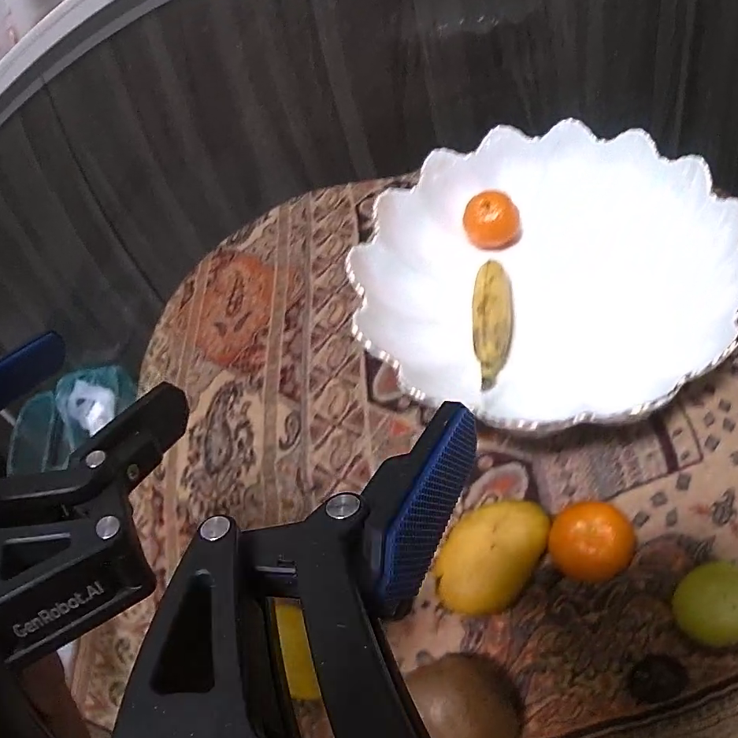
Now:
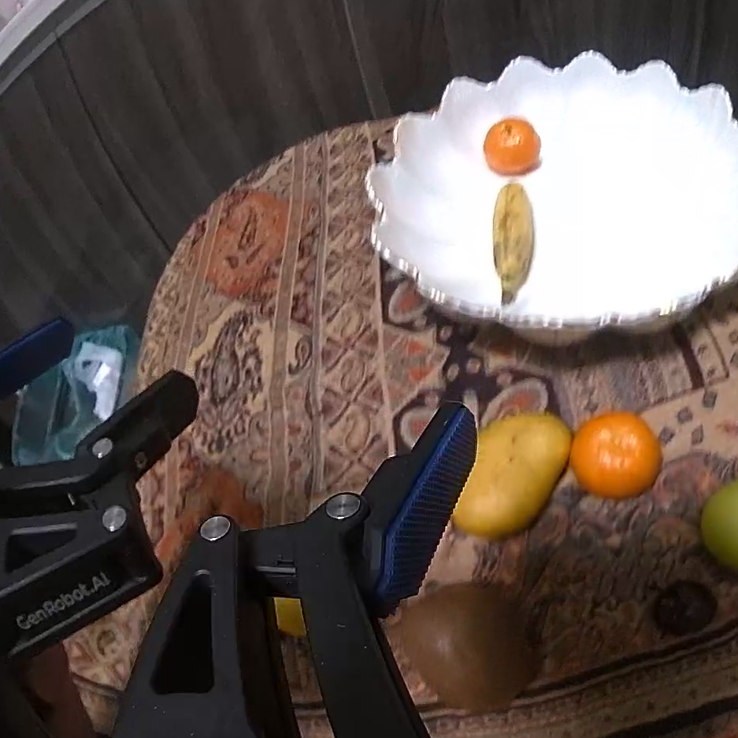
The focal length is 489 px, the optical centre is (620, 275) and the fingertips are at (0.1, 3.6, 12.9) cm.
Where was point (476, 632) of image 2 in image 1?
[465, 699]
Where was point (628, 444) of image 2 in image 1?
[602, 534]
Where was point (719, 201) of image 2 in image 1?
[696, 280]
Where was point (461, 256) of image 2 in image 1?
[442, 337]
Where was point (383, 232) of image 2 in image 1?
[364, 320]
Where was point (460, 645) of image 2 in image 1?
[451, 712]
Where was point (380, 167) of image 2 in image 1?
[360, 246]
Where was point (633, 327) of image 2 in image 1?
[607, 422]
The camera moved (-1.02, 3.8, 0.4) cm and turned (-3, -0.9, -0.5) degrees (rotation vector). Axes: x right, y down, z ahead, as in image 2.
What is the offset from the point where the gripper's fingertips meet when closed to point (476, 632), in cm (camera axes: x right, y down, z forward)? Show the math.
Same point in image 1: (465, 699)
Lens distortion: too large to triangulate
Depth by eye: about 15.1 cm
Right of the camera: about -5.8 cm
Down from the camera: about 14.3 cm
Offset = (right, down, depth) - fingertips = (-5.8, 14.3, 15.1) - (0.1, 3.6, 12.9) = (-5.9, 10.7, 2.2) cm
Is that point where the fingertips would close? no
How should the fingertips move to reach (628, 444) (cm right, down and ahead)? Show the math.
Same point in image 1: (602, 534)
Lens distortion: too large to triangulate
Depth by eye: about 22.4 cm
Right of the camera: about 0.4 cm
Down from the camera: about 8.1 cm
Offset = (right, down, depth) - fingertips = (0.4, 8.1, 22.4) - (0.1, 3.6, 12.9) = (0.3, 4.5, 9.5) cm
Is that point where the fingertips would close? no
